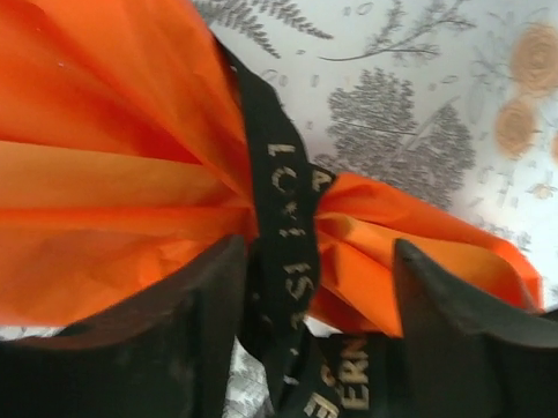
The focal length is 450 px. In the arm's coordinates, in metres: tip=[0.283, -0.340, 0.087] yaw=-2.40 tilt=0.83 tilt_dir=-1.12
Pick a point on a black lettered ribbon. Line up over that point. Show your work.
Black lettered ribbon: at (285, 214)
Spot straight below the gripper: (307, 239)
Error right in the picture ≈ -0.008 m
Error up in the picture ≈ 0.009 m
Picture right, in the arm's axes = (cos(yaw), sin(yaw)) = (cos(-2.40), sin(-2.40)) = (-0.737, -0.675)
Picture up, in the arm's axes = (-sin(yaw), cos(yaw)) = (0.675, -0.737)
Move = error right × picture right + error up × picture up = -0.008 × (-0.737, -0.675) + 0.009 × (0.675, -0.737) = (0.012, -0.001) m
Goal = tip + move = (0.283, -0.340) + (0.012, -0.001) = (0.295, -0.341) m
Distance to move = √(0.012² + (-0.001)²) = 0.012 m
Lined up before the move (within 0.02 m)? 0.012 < 0.02, so yes
